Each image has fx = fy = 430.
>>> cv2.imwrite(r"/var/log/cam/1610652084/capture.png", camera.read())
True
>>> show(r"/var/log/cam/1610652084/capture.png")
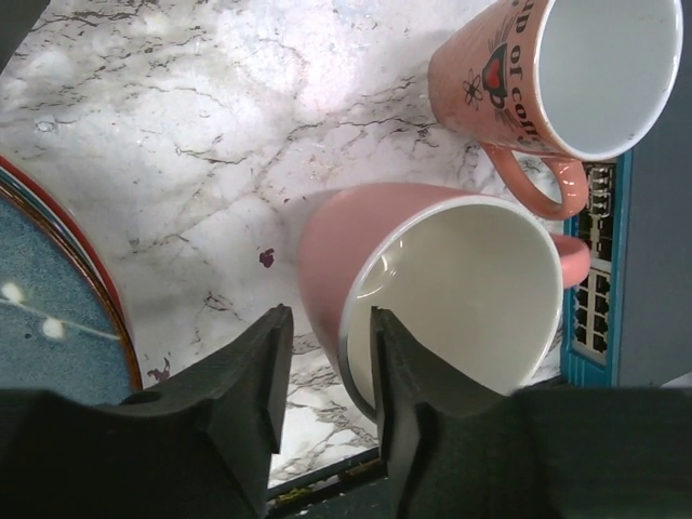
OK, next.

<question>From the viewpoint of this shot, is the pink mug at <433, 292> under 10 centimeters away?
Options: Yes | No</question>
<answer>No</answer>
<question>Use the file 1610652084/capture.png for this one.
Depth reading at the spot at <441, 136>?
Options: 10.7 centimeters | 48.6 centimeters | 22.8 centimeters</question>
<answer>22.8 centimeters</answer>
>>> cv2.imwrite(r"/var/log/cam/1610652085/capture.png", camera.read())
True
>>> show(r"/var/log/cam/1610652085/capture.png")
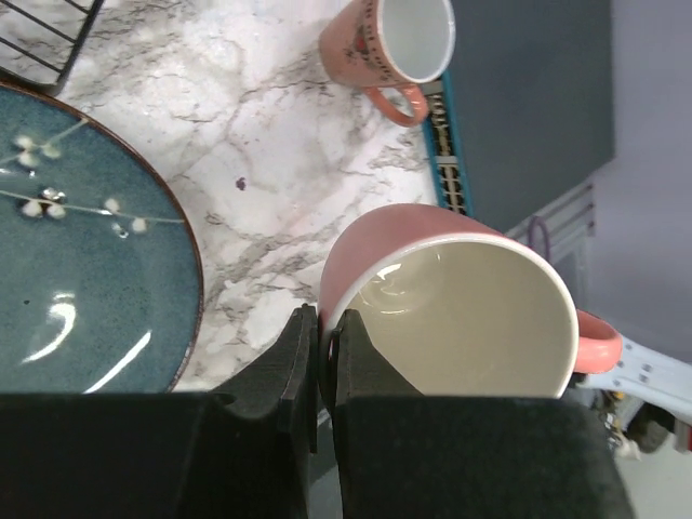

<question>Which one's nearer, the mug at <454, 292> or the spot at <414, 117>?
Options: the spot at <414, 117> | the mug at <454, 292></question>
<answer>the mug at <454, 292></answer>
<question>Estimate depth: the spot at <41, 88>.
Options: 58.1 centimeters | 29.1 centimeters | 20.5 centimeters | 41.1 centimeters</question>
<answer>20.5 centimeters</answer>
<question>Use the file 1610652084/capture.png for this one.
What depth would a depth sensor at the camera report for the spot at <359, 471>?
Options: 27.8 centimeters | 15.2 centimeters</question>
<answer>27.8 centimeters</answer>
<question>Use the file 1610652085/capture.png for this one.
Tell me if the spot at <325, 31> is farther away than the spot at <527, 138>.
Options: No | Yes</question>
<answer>No</answer>
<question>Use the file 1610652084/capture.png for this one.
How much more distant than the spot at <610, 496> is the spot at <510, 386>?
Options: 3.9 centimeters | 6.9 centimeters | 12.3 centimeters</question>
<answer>12.3 centimeters</answer>
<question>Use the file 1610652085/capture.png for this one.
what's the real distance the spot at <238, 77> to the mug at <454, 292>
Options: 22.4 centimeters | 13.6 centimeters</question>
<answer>22.4 centimeters</answer>
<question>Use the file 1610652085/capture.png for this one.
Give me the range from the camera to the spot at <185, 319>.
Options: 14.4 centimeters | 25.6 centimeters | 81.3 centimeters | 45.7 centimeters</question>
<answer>25.6 centimeters</answer>
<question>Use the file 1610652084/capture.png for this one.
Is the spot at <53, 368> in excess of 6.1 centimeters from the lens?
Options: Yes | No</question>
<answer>Yes</answer>
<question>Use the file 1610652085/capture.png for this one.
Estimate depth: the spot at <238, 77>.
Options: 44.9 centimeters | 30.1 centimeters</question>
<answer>30.1 centimeters</answer>
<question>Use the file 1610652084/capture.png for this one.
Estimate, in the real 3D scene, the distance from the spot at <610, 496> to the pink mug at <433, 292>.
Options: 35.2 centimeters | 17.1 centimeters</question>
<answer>17.1 centimeters</answer>
